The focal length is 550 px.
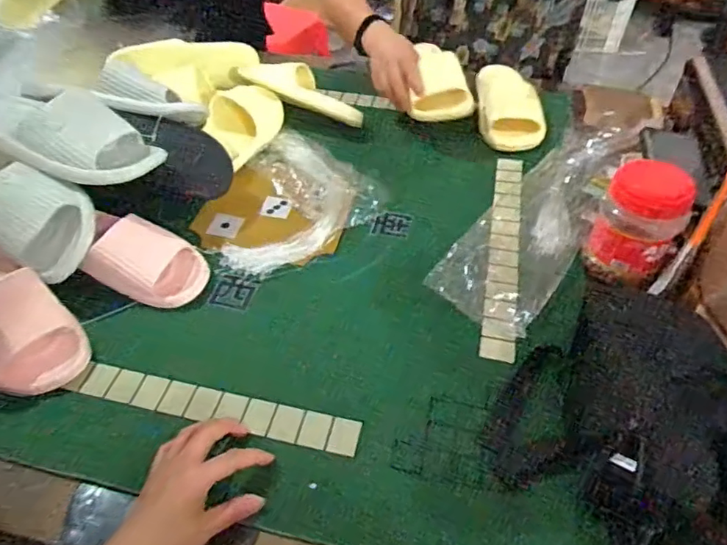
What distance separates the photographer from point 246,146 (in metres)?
0.817

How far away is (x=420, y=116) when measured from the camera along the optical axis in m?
0.869

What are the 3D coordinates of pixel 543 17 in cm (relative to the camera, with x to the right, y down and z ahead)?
(33.6, -47.8, 103.4)

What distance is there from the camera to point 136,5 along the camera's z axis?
1078 millimetres

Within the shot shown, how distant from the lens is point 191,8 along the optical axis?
44.30 inches

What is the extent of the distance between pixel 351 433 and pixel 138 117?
0.474m

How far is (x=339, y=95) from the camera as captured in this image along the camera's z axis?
1.010m

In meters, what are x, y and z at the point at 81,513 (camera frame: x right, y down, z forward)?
(-0.259, 0.222, 0.493)

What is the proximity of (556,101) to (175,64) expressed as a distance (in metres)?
0.681

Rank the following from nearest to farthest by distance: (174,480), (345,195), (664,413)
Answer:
(174,480), (664,413), (345,195)

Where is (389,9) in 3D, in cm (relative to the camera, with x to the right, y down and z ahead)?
(4.9, -50.5, 105.3)

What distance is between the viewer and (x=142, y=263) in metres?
0.641

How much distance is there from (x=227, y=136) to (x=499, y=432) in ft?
1.809

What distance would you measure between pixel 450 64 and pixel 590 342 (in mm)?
504

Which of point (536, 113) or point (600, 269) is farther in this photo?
point (536, 113)

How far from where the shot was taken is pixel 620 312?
2.130 ft

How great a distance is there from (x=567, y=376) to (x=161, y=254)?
1.615ft

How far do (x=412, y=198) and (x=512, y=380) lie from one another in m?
0.304

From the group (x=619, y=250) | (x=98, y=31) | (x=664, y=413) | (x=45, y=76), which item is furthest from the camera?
(x=98, y=31)

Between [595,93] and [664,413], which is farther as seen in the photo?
[595,93]

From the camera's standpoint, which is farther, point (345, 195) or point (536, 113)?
point (536, 113)

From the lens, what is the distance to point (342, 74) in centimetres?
105.9

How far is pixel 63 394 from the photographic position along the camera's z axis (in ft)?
1.884
